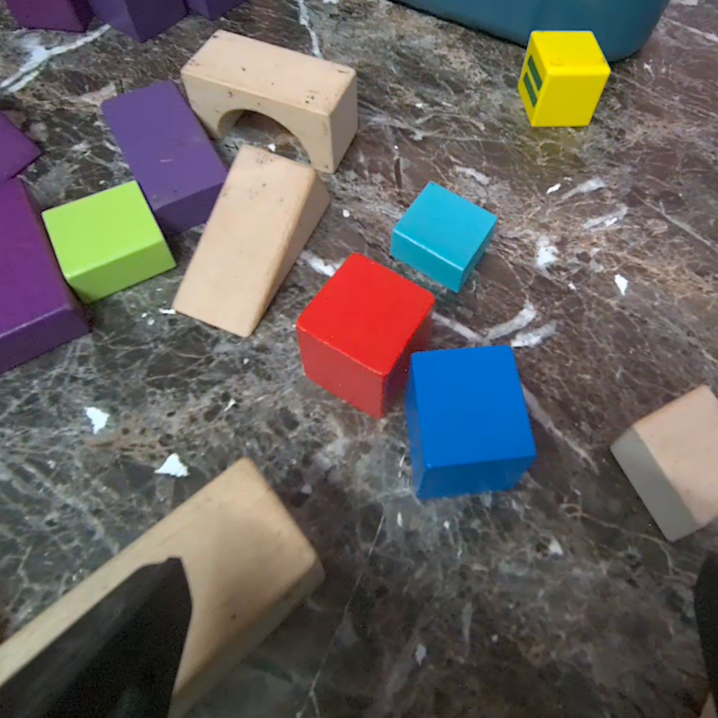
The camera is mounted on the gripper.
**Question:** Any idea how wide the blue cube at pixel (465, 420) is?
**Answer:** Maybe 3.1 cm.

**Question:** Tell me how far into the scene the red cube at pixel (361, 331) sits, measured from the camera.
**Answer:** Its depth is about 14.5 cm.

